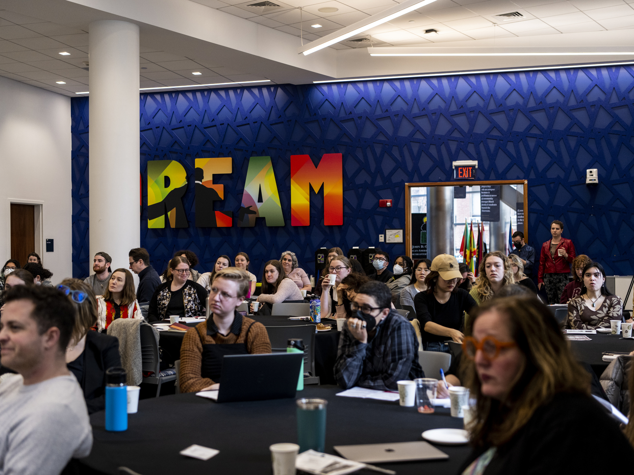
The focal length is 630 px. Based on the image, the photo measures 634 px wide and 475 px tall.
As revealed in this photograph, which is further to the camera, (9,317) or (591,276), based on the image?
(591,276)

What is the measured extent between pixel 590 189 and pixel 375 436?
918 cm

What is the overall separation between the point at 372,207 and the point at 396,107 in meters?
1.77

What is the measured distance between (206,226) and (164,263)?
1138 mm

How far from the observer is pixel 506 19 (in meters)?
9.19

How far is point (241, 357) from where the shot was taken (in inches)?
97.8

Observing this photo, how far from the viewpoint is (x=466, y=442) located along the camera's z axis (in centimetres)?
207

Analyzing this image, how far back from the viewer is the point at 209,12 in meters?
8.98

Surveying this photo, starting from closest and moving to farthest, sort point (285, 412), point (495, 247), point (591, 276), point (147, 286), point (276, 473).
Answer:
point (276, 473)
point (285, 412)
point (591, 276)
point (147, 286)
point (495, 247)

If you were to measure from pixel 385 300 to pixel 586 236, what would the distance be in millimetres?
8087

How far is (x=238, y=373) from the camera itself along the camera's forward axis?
2549 mm

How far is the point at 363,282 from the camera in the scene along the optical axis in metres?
4.70

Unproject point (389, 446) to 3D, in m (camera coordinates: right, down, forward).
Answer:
(0.23, 0.67, 2.03)

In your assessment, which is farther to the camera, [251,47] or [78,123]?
[78,123]

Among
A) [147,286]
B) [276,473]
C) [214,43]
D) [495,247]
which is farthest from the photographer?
[495,247]

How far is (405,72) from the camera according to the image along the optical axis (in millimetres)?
10688

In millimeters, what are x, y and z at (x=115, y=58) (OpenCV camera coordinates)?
(-2599, -2301, 8143)

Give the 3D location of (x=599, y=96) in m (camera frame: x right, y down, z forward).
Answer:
(4.51, -2.25, 10.13)

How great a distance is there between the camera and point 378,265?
8676 millimetres

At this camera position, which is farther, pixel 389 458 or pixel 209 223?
pixel 209 223

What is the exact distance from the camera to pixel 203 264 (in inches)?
474

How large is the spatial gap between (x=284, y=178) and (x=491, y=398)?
33.7ft

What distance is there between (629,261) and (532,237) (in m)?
1.50
